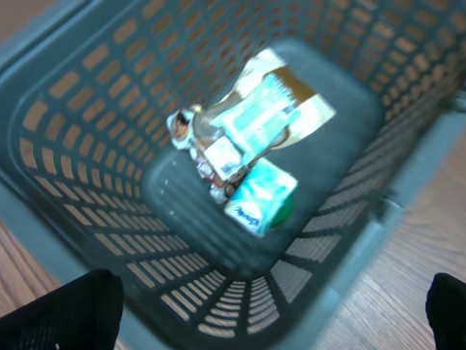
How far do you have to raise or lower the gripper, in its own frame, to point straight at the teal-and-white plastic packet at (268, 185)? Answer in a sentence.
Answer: The TCP, moving up or down in the gripper's frame to center on the teal-and-white plastic packet at (268, 185), needs to go 9.1cm down.
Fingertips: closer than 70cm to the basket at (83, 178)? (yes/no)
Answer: yes
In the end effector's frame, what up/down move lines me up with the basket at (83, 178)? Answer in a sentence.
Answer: The TCP, moving up or down in the gripper's own frame to center on the basket at (83, 178), needs to go 7.3cm down.
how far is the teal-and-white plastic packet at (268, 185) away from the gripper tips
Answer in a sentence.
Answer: Measured at the fingertips, my distance to the teal-and-white plastic packet at (268, 185) is 25.5cm.
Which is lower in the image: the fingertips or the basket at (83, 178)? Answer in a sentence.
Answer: In the image, the fingertips appear lower than the basket at (83, 178).
